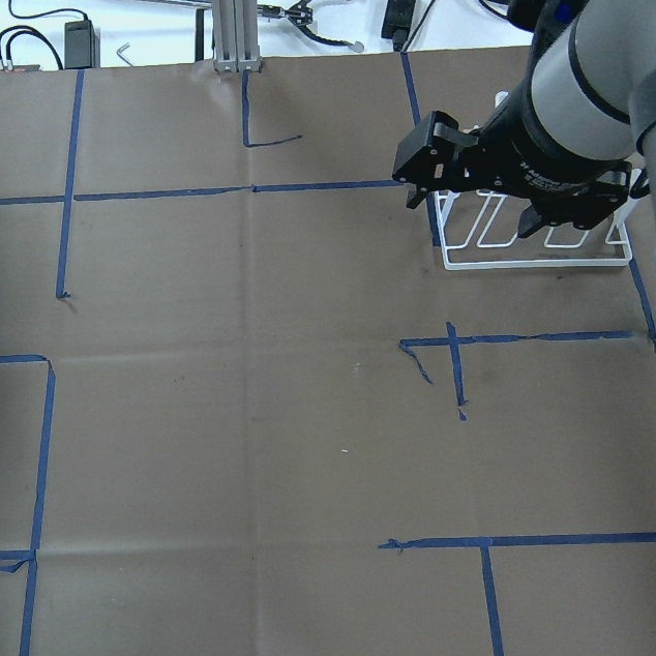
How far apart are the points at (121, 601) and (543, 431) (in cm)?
50.9
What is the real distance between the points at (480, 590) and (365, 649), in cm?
13.7
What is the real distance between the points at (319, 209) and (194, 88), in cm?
28.3
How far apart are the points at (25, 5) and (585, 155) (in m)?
1.16
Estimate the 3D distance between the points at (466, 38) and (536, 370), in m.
0.62
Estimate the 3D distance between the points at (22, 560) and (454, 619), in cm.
46.5
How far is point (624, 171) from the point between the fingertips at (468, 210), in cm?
12.1
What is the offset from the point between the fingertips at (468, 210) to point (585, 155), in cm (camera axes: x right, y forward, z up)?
0.5, -18.0, -0.8
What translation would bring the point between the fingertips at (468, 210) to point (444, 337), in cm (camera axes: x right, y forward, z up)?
6.9, 30.4, -9.1
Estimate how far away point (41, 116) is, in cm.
106.0
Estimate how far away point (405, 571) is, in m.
0.77
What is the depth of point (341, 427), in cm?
83.7
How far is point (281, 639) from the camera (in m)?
0.74
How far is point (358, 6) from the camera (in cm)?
122.7
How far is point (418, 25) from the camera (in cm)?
118.9
